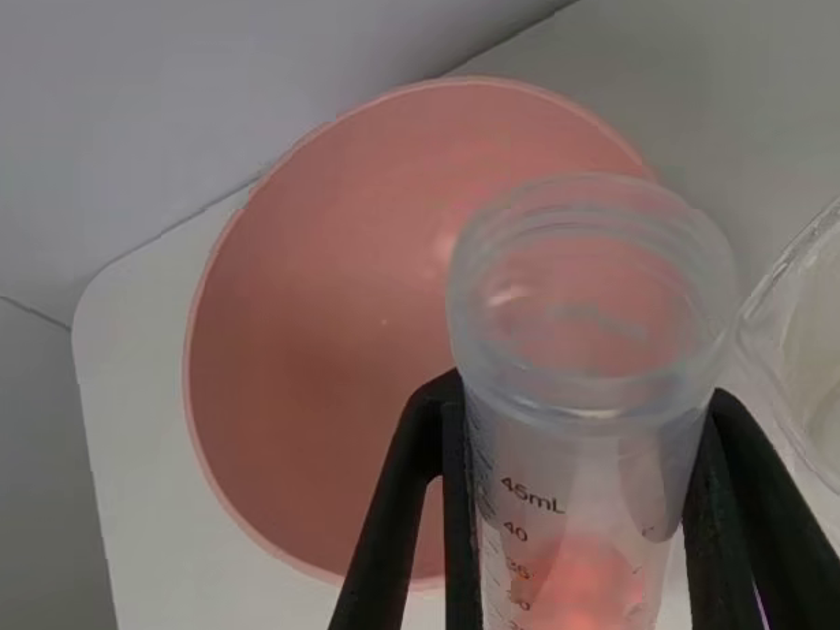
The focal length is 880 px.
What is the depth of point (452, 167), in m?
0.284
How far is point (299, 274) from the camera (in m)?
0.292
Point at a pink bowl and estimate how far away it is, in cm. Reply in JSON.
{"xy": [320, 340], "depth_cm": 30.0}
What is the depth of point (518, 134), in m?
0.261
